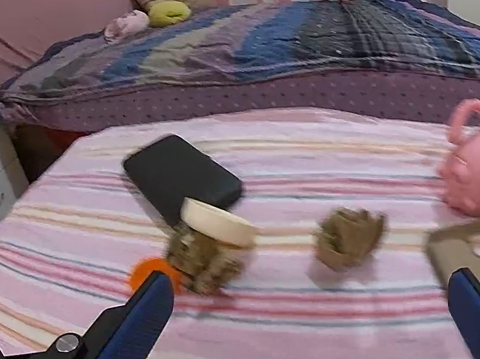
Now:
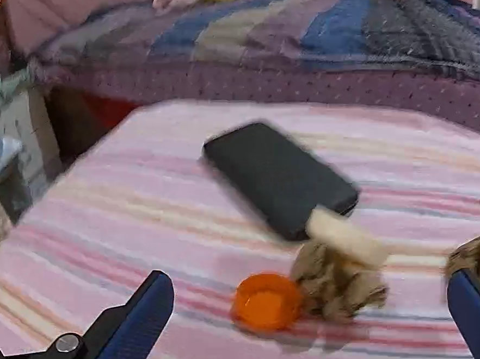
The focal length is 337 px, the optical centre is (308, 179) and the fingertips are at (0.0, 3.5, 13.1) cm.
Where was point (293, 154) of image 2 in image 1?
[193, 159]
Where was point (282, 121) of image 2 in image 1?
[193, 132]
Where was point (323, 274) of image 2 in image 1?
[191, 254]
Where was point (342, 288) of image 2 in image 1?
[206, 265]
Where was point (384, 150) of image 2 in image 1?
[279, 146]
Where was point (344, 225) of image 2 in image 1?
[210, 212]
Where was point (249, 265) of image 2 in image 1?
[145, 254]
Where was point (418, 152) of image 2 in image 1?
[311, 144]
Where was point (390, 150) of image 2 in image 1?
[284, 145]
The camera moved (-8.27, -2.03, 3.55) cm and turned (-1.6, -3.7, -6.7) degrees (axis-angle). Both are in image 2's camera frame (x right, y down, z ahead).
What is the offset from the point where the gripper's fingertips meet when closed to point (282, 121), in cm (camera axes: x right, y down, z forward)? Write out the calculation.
Same point in image 1: (193, 132)
Lens distortion: too large to triangulate
Depth ≈ 37.9 cm
Right of the camera = (x - centre x) * depth / focal length = (282 - 308) * 37.9 / 337 = -2.9 cm
Down from the camera = (y - centre y) * depth / focal length = (121 - 179) * 37.9 / 337 = -6.5 cm
Offset = (right, down, depth) - fingertips = (-2.9, -6.5, 37.9) - (0.0, 3.5, 13.1) = (-2.9, -10.0, 24.8) cm
If I closed now, would that point be between the fingertips? no
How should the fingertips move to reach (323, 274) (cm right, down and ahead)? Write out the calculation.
Same point in image 1: (191, 254)
Lens distortion: too large to triangulate
Depth ≈ 19.3 cm
Right of the camera ≈ 0.9 cm
Down from the camera ≈ 5.6 cm
Offset = (right, down, depth) - fingertips = (0.9, 5.6, 19.3) - (0.0, 3.5, 13.1) = (0.9, 2.1, 6.2) cm
If I closed now, would that point be between the fingertips? no
